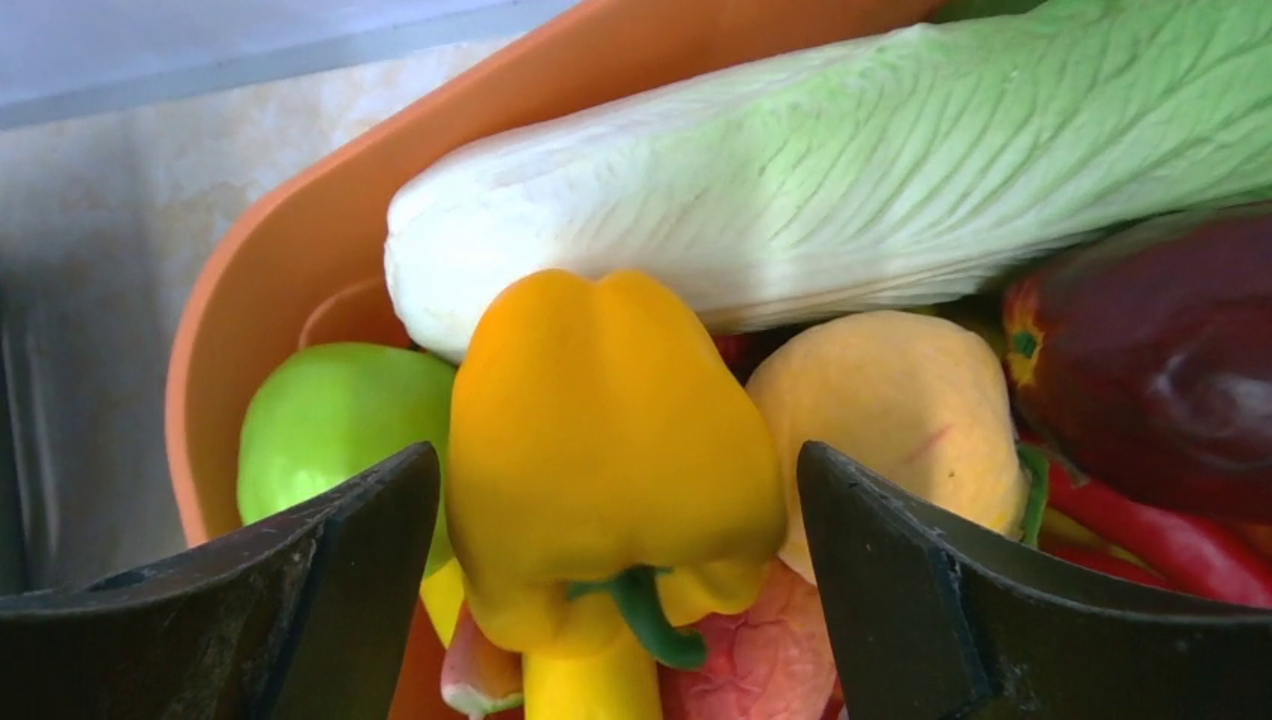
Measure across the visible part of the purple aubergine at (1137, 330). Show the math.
Physical size ≈ 6.3 cm
Endpoints: (1137, 227), (1137, 500)
Size in pixels = 500 − 227 = 273 px
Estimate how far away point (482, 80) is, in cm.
18.7
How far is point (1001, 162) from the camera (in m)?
0.156
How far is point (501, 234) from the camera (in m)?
0.178
